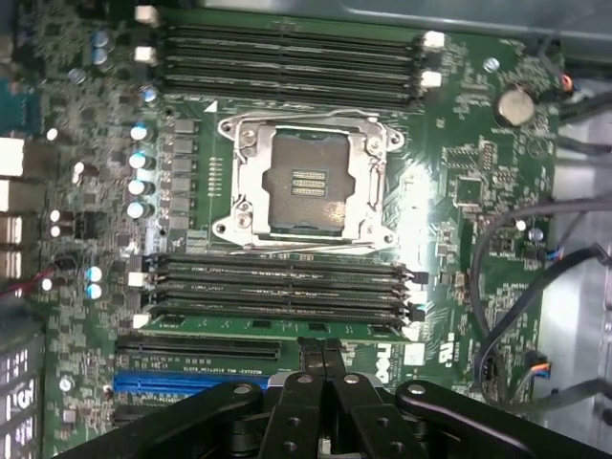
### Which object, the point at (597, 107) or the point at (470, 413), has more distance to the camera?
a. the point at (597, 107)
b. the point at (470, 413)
a.

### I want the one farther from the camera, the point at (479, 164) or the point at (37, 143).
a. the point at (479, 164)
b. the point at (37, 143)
a.

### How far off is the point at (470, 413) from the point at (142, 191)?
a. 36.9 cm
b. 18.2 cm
b.

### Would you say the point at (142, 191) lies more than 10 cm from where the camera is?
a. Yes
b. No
a.

